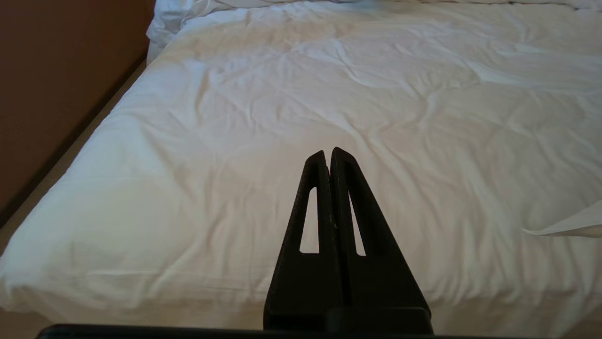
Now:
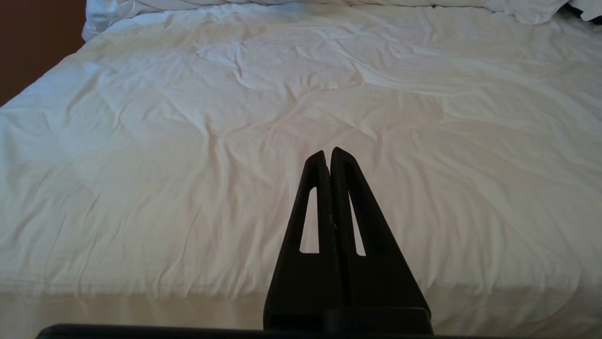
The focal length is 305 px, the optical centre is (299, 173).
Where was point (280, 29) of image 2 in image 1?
[368, 27]
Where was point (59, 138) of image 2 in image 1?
[200, 138]
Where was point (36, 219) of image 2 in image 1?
[222, 223]
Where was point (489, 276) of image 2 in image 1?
out of view
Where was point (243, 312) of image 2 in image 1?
[469, 317]
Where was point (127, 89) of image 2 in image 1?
[245, 87]
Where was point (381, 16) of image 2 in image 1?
[463, 13]
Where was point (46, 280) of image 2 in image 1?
[252, 288]
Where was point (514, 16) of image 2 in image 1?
out of view
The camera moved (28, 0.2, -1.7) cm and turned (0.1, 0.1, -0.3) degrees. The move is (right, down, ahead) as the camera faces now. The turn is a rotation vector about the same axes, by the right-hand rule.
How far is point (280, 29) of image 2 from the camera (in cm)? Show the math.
Same point in image 1: (368, 27)
Lens distortion: small
With the camera's turn undone = (368, 27) rotated by (-0.1, -0.1, 0.3) degrees = (368, 28)
Disparity in x = 368 - 280 = 88 px
Pixels from centre = 368 - 299 = 69 px
Depth = (focal length * move right - pixels from centre * move ahead) / disparity = (305 * 28 - 69 * (-1.7)) / 88 = (8540 - (-117.3)) / 88 = 8657.3 / 88 = 98.4 cm
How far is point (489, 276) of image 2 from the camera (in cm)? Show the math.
Same point in image 1: out of view, so can't triangulate
Depth by eye: about 36.4 cm
